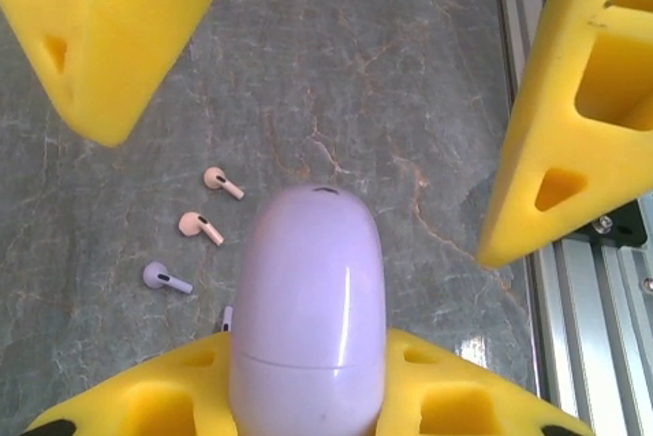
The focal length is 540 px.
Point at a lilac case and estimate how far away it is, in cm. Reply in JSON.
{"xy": [305, 315], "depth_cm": 6.3}
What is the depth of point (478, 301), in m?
0.359
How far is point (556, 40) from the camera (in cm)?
6.5
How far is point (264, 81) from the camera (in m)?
0.466
